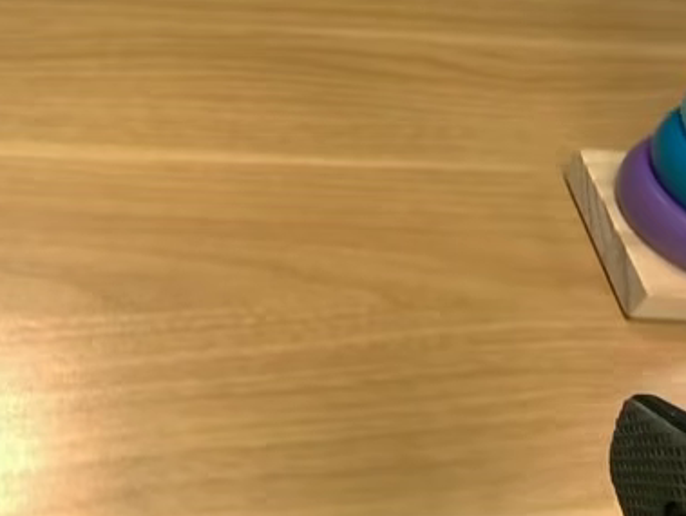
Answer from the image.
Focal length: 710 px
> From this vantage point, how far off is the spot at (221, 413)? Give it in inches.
about 8.9 in
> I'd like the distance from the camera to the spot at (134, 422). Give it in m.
about 0.218 m
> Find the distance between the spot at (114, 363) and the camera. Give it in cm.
about 23.0 cm
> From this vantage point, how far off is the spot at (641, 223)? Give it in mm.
about 289 mm
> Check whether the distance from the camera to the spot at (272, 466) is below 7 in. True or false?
false
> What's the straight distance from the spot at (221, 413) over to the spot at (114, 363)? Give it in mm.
about 39 mm
